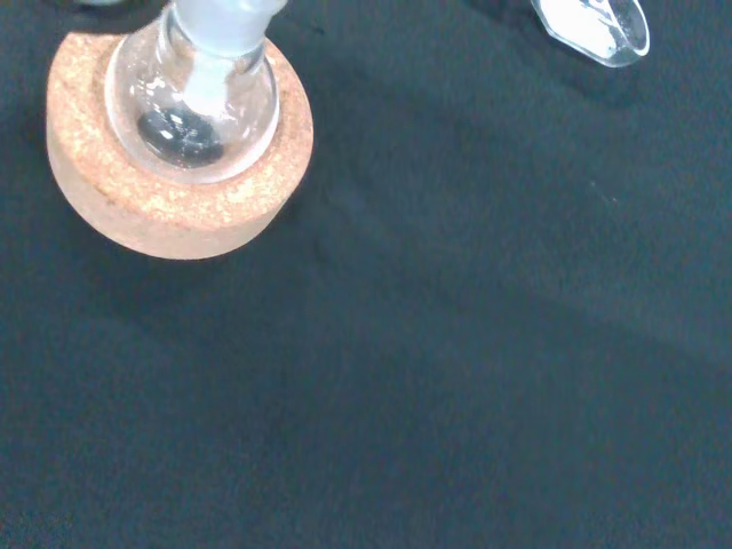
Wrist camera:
Q: Between the surface at <407, 339> and the surface at <454, 114>, what's closest to the camera?
A: The surface at <407, 339>.
Q: So how far away from us is the surface at <4, 169> in this picture?
A: 212 mm.
Q: Which is closer to the camera if you compare the surface at <615, 174> and the surface at <510, 506>?
A: The surface at <510, 506>.
